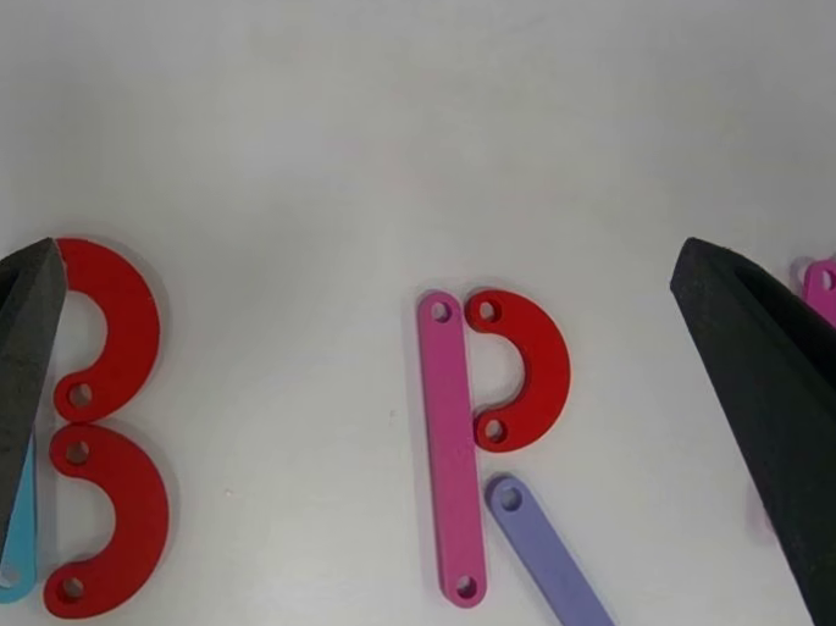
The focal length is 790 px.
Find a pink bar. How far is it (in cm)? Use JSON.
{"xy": [438, 313], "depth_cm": 33.8}
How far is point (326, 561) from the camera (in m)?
0.320
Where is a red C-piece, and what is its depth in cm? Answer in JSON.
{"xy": [514, 422], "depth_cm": 33.5}
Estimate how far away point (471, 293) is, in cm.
34.4
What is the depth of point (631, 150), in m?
0.366
